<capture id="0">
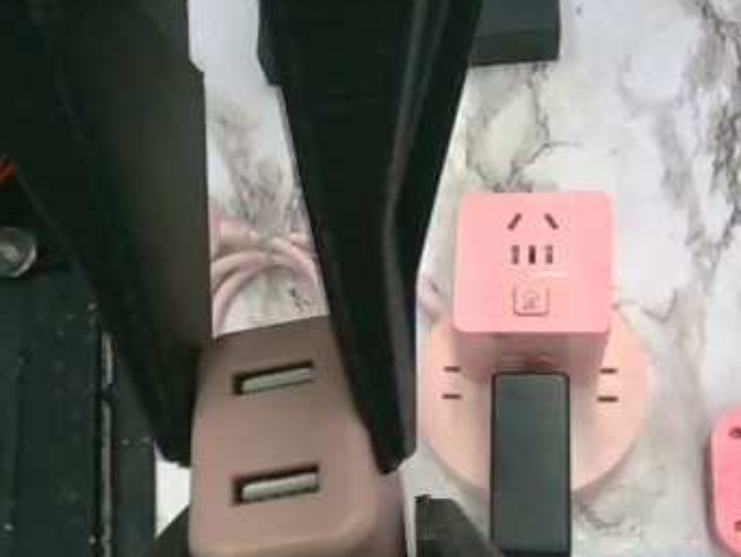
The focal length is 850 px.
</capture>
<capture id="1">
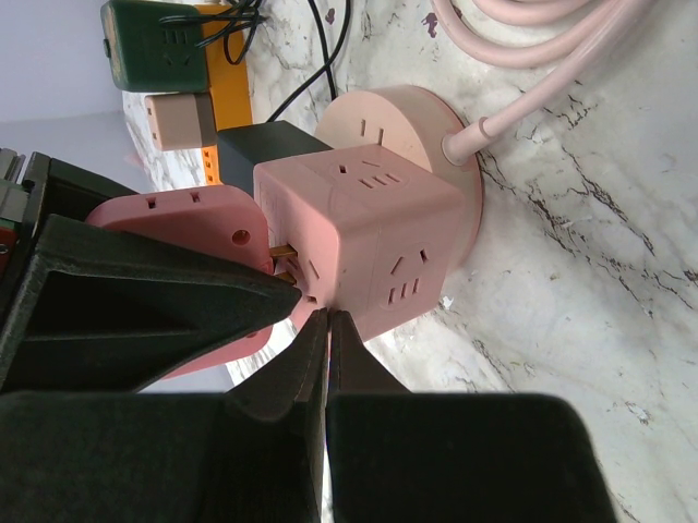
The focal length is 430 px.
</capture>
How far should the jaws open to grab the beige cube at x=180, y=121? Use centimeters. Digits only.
4.8
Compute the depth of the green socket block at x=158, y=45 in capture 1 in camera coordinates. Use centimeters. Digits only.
29.0
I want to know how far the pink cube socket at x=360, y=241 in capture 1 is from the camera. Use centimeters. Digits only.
13.4
